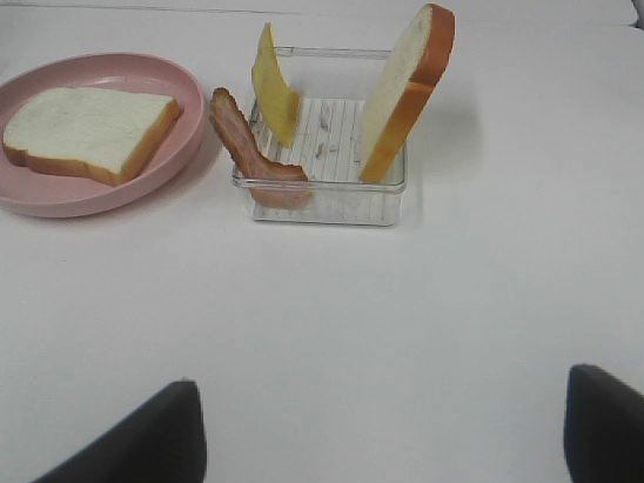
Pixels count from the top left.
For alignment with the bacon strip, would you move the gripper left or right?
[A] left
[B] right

[A] left

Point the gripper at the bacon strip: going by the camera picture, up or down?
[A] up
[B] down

[A] up

